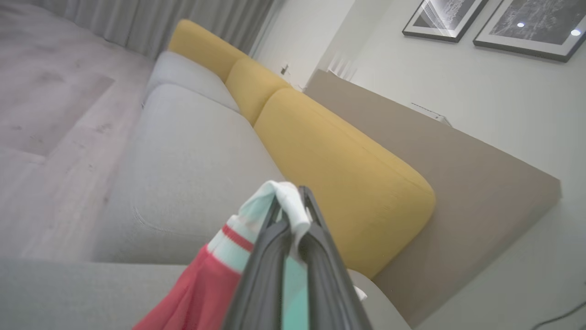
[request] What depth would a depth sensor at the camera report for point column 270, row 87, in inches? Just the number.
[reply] 61.8
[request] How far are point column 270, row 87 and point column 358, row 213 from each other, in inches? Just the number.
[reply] 46.7
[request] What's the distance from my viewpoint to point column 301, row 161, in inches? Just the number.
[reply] 40.2
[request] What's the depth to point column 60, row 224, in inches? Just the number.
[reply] 26.0
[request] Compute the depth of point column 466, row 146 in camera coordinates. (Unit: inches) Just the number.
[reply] 31.7
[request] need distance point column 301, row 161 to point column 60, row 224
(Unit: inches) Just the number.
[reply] 34.5
